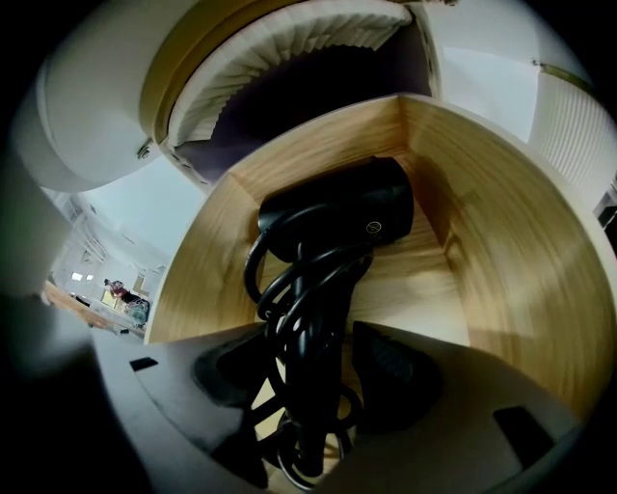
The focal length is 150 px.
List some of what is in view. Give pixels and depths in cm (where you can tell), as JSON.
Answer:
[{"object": "pale wooden drawer", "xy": [500, 280]}, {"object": "black hair dryer", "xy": [333, 207], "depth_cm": 9.3}]

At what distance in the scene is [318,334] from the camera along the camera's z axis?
0.265 feet

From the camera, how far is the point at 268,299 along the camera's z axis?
3.57 inches

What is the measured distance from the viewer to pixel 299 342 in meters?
0.082
